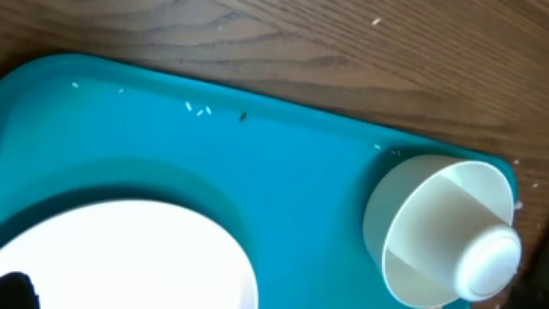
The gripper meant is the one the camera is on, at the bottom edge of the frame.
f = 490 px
In the photo, does the cup at (442,243) appear to the left of the hand?
No.
If I wanted my jaws lined up with the teal tray at (98,130), how far would I slide sideways? [mm]
left by 99
Work out how far the gripper fingertips are from the small plate at (139,269). [mm] Number only.
233
How far must I push the gripper forward so the fingertips line up with the teal tray at (98,130)? [mm] Number only.
178
How far from the camera would you say the cup at (442,243) is? [mm] Number only.
317
